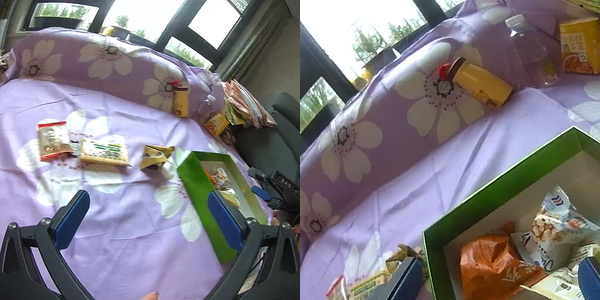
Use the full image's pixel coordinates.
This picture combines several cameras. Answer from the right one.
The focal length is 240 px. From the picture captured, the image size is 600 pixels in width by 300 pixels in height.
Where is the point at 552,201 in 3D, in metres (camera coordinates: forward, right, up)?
(0.214, 0.098, -0.048)

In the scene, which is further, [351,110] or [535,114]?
[351,110]

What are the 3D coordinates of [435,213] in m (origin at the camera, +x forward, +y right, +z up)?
(0.388, -0.025, -0.102)

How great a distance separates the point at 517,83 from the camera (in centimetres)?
51.7

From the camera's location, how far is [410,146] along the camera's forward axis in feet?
2.003

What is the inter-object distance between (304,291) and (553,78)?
823mm

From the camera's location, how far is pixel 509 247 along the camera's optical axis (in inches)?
8.43

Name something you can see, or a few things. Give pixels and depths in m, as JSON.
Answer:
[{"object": "orange bag", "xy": [496, 272], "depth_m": 0.191}]

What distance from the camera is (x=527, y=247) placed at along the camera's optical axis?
21.8 cm

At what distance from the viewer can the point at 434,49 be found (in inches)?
23.42

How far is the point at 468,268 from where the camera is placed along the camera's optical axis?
205 mm

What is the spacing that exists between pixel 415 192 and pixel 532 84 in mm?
335

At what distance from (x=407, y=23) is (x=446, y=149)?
3.251 feet

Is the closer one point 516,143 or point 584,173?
point 584,173

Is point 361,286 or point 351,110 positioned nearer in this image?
point 361,286

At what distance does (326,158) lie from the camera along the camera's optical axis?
2.132 ft

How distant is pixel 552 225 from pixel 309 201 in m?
0.752

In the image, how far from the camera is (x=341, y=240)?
52.8 cm
